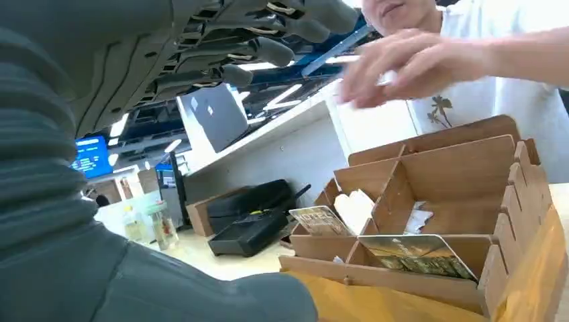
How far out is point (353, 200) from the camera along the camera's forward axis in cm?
31.0

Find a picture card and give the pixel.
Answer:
[417,254]

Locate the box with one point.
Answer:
(457,174)

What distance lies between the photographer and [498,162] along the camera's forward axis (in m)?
0.21

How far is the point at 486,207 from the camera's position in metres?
0.23

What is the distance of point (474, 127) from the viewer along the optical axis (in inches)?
9.61

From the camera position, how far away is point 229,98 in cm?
68.4
